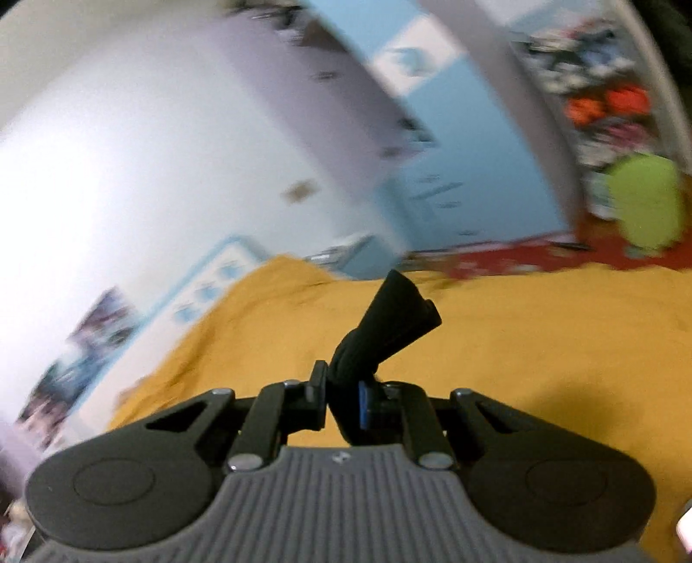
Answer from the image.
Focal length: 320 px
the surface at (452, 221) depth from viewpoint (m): 1.53
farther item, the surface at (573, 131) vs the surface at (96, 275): surface at (96, 275)
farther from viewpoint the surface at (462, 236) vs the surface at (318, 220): surface at (318, 220)
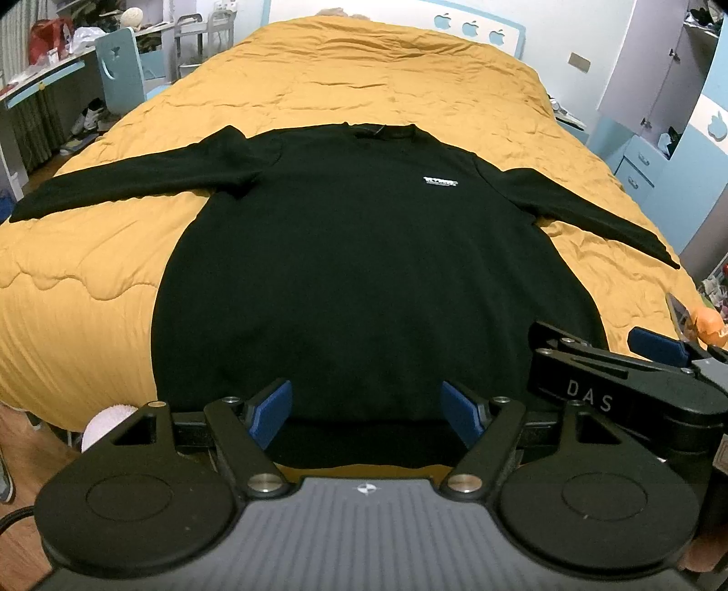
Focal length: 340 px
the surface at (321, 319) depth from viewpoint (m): 0.35
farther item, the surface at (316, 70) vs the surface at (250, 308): surface at (316, 70)
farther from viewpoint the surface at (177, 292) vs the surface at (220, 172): surface at (220, 172)
